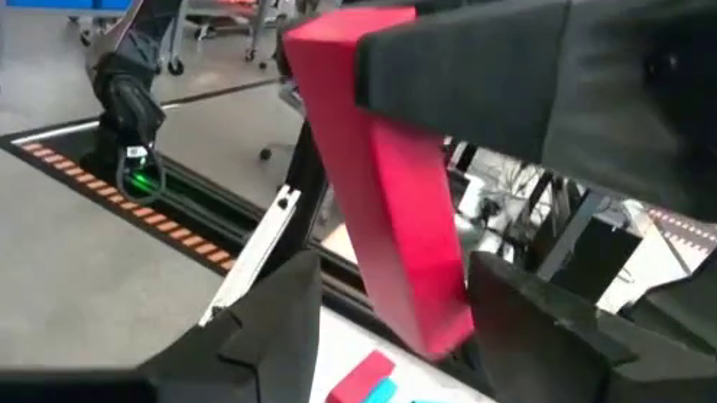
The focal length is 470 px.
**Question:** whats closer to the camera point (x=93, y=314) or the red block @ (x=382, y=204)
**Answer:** red block @ (x=382, y=204)

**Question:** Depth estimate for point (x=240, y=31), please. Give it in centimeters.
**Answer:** 492.1

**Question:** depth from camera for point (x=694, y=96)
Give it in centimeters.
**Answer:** 8.7

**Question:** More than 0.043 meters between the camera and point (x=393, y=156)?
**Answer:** yes

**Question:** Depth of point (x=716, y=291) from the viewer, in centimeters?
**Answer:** 39.1

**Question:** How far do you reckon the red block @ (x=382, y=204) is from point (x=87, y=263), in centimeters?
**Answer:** 165.2

